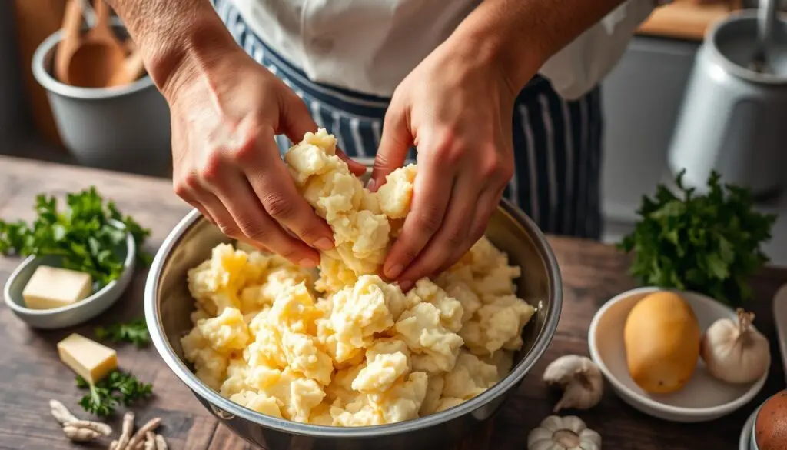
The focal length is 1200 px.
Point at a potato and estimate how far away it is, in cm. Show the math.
Location: (662, 342)
Endpoints: (660, 392), (662, 291)
Apparent span = √((662 − 660)² + (392 − 291)²) = 101 px
Physical span ≈ 7.4 cm
Depth = focal length × physical span ÷ apparent span = 1200 × 7.4 ÷ 101 = 87.9 cm
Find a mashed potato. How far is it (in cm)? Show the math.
Location: (351, 314)
Endpoints: (197, 309), (528, 318)
Apparent span = √((528 − 197)² + (318 − 309)²) = 331 px
Physical span ≈ 22.6 cm
Depth = focal length × physical span ÷ apparent span = 1200 × 22.6 ÷ 331 = 81.9 cm
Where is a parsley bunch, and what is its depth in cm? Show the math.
Location: (699, 240)
Endpoints: (622, 240), (768, 238)
Apparent span = √((768 − 622)² + (240 − 238)²) = 146 px
Physical span ≈ 11.6 cm
Depth = focal length × physical span ÷ apparent span = 1200 × 11.6 ÷ 146 = 95.3 cm
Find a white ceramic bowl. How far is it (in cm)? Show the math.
Location: (673, 404)
Endpoints: (591, 321), (739, 407)
Apparent span = √((739 − 591)² + (407 − 321)²) = 171 px
Physical span ≈ 12.9 cm
Depth = focal length × physical span ÷ apparent span = 1200 × 12.9 ÷ 171 = 90.5 cm
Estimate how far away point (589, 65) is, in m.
1.019
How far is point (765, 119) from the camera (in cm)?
133.3
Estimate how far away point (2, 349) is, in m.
0.941
